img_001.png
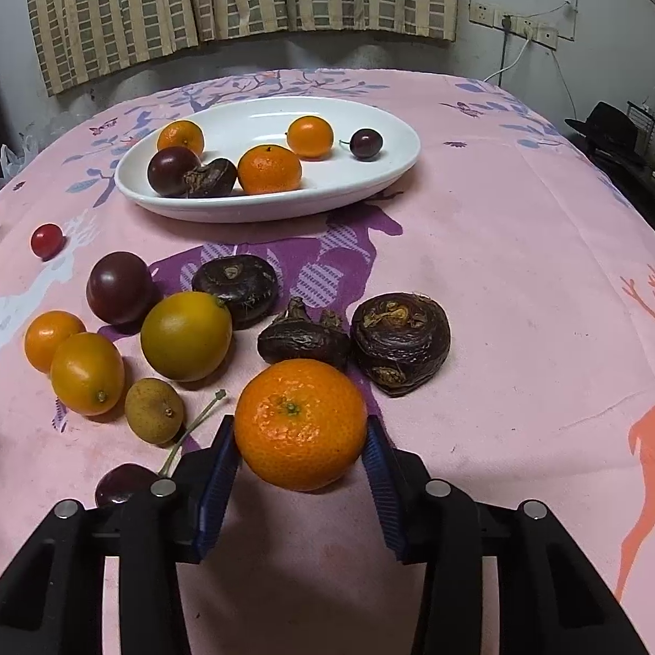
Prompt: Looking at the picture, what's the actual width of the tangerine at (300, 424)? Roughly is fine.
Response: 4 centimetres

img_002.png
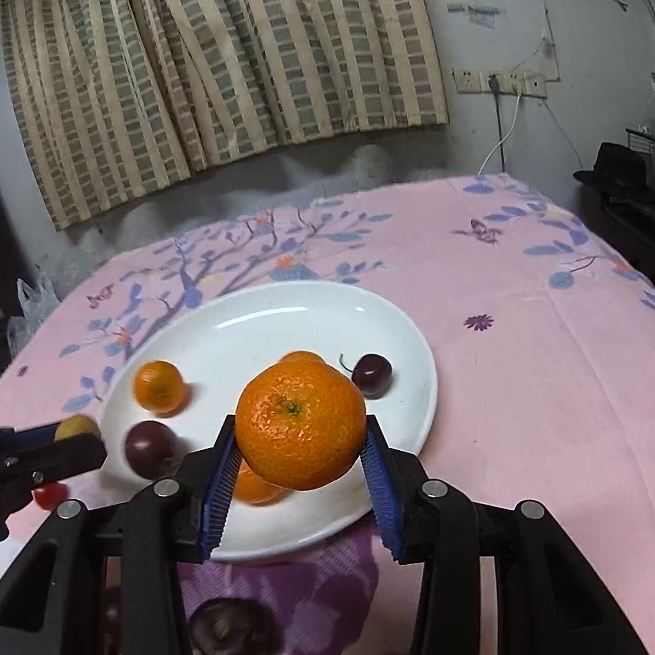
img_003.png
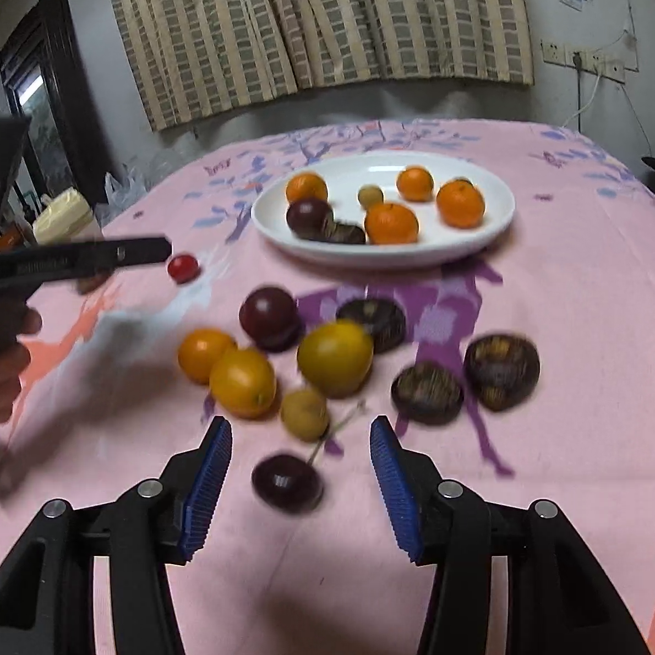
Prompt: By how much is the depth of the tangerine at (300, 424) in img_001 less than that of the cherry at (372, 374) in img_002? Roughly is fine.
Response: 12 centimetres

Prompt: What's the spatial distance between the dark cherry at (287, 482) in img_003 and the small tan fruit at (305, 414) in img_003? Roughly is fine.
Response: 4 centimetres

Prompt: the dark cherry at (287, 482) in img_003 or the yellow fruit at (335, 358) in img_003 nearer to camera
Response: The dark cherry

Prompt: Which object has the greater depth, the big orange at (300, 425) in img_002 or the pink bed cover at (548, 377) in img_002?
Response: The pink bed cover

